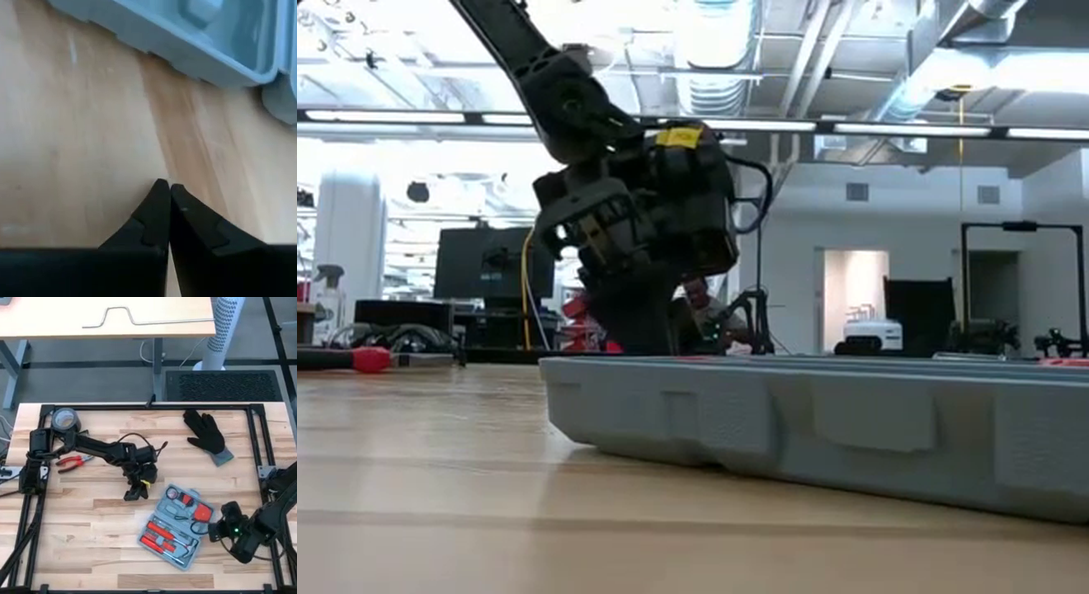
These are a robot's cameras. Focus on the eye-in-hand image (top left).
Q1. Which way, and how far, should the hand shift sideways to be centered on the case @ x=210, y=33?
A) 2.3 centimetres to the right
B) 2.3 centimetres to the left
A1. A

Q2. Advance the TCP 2.6 centimetres along its approach direction: would it remain short of the case @ x=210, y=33?
A) Yes
B) No
A2. A

Q3. In the wrist camera image, does the gripper need to move up or down to point straight at the case @ x=210, y=33?
A) down
B) up
A3. B

